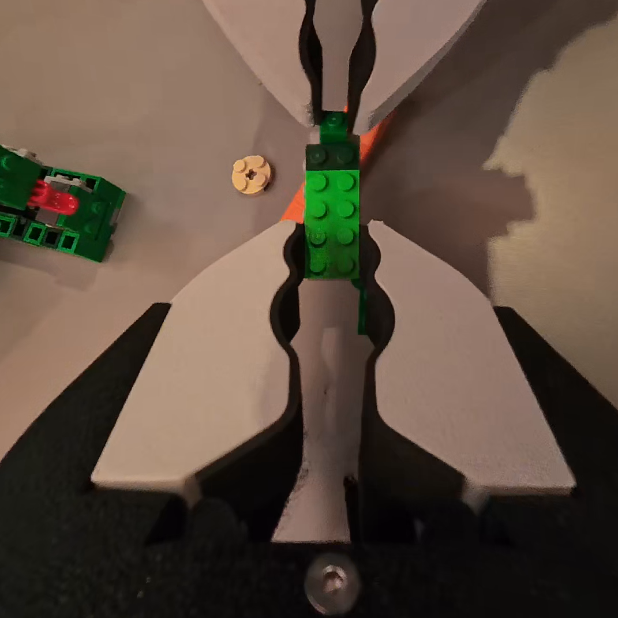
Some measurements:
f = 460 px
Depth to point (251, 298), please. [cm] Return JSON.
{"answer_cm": 9.7}

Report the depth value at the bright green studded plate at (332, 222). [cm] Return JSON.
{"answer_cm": 13.3}

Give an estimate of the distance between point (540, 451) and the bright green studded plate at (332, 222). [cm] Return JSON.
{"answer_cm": 8.4}

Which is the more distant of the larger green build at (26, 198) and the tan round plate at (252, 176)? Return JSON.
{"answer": "tan round plate"}

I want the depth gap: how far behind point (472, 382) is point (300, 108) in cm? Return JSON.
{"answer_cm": 4.0}

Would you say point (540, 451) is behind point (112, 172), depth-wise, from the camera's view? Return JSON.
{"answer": false}

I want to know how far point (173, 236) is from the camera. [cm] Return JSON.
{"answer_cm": 18.8}

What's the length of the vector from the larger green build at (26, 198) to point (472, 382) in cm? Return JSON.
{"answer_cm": 15.2}

